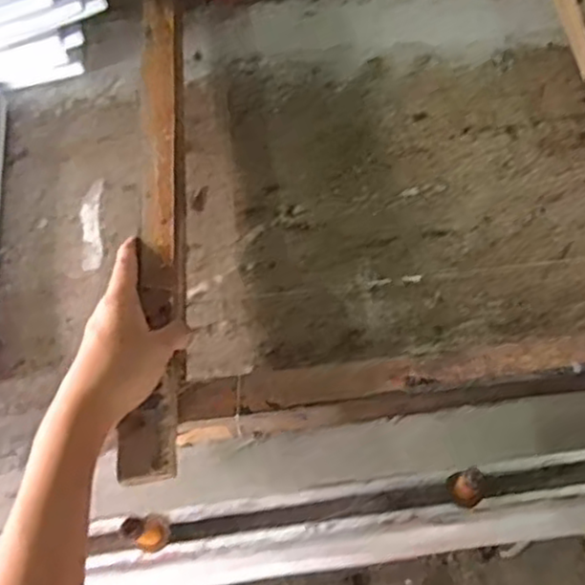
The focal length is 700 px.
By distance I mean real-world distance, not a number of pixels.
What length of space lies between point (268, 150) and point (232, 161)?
0.032 meters

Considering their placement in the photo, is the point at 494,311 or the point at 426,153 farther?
the point at 426,153

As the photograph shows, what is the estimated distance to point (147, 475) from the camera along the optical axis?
1.328 ft

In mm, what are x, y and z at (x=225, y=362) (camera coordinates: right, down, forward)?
(-47, 51, 512)

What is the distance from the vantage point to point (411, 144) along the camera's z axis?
589 mm

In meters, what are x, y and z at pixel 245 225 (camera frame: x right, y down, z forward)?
(-0.036, -0.054, 0.564)

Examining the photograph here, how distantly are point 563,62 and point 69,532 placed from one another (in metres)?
0.540

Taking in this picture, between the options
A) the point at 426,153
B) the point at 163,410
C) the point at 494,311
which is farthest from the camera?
the point at 426,153

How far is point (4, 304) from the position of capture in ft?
1.813

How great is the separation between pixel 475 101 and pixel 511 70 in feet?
0.163

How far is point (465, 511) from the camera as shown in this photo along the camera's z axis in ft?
1.394

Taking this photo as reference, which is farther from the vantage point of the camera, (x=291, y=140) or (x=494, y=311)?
(x=291, y=140)

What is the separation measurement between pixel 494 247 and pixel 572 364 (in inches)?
5.52

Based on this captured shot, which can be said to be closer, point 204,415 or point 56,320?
point 204,415

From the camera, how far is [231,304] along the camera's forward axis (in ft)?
1.755

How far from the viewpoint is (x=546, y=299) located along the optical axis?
19.92 inches

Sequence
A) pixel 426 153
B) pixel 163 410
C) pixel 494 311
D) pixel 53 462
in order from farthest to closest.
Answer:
pixel 426 153 → pixel 494 311 → pixel 163 410 → pixel 53 462

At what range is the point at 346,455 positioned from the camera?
47.0 centimetres

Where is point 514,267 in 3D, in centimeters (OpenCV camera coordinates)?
(17.2, -2.0, 52.5)

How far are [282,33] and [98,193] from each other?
0.227 m

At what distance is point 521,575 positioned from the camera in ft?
3.955

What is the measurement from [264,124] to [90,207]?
161 mm

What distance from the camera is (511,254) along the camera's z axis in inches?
20.92
